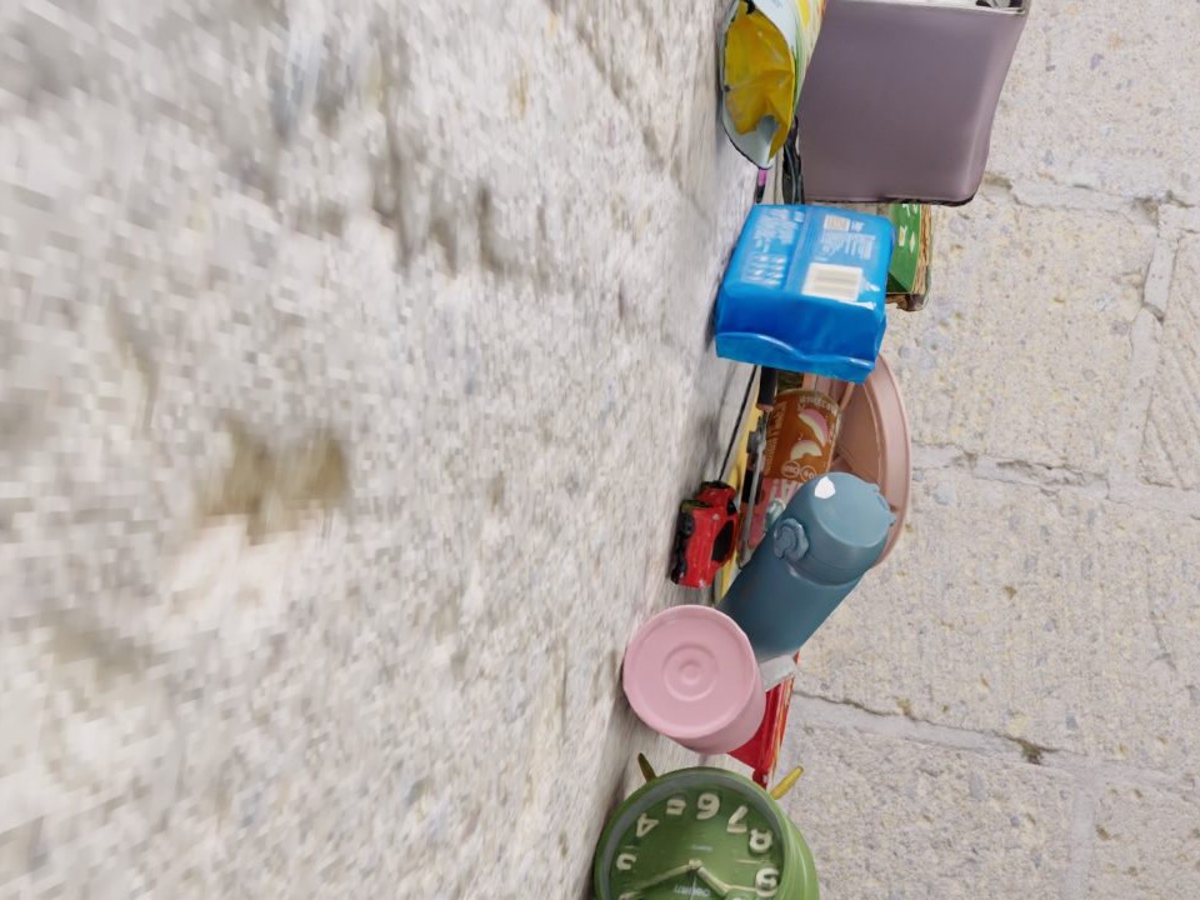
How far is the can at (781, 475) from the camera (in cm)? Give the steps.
Opposite edges: (805, 374), (755, 546)
Actual span parallel to the image plane ~ 14.0 cm
Span in the image = sqrt((805 - 755)**2 + (546 - 374)**2) = 179 px
Focal length ~ 1150 px
Distance from the camera = focal length * actual span / span in the image = 1150 * 14.0 / 179 = 89.9 cm
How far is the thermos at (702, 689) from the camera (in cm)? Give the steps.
Opposite edges: (697, 604), (697, 753)
Actual span parallel to the image plane ~ 8.4 cm
Span in the image = 753 - 604 = 149 px
Distance from the camera = focal length * actual span / span in the image = 1150 * 8.4 / 149 = 64.8 cm
